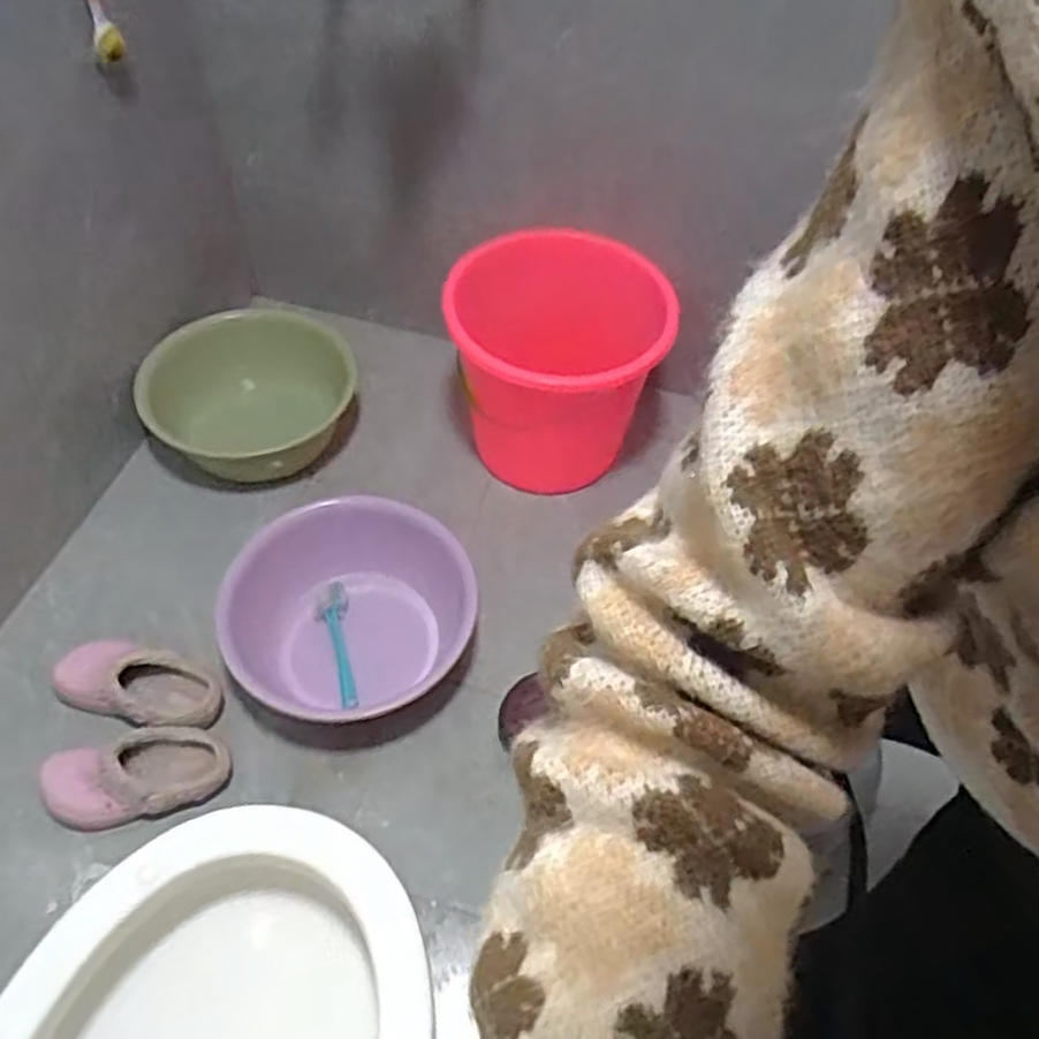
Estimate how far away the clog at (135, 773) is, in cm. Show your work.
Endpoints: (44, 803), (228, 750)
Real size ≈ 24.7 cm
Size in the image = √((228 − 44)² + (803 − 750)²) = 191 px
Focal length ≈ 850 px
Distance = focal length × real size ÷ size in the image = 850 × 24.7 ÷ 191 = 109.9 cm
